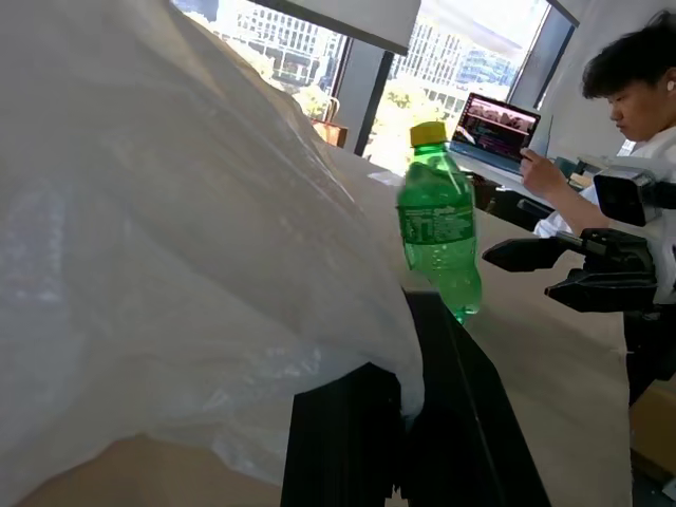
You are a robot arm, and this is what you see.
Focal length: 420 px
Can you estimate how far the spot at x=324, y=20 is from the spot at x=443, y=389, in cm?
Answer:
Around 131.6 centimetres
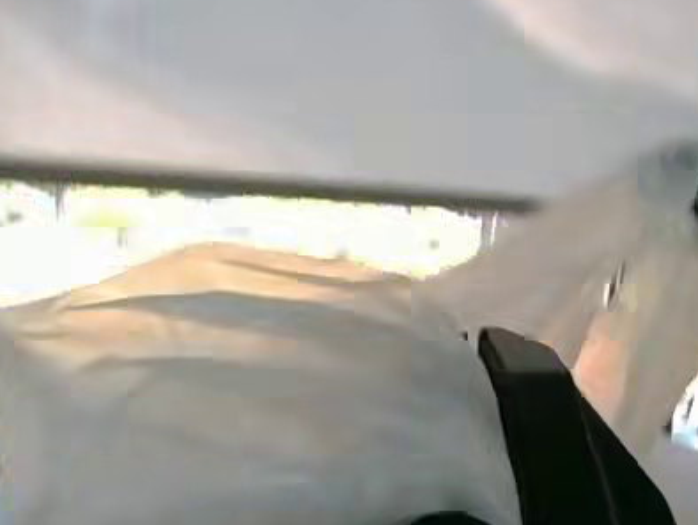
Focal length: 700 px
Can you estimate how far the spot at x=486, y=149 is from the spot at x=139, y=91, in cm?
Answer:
Around 46.1 centimetres
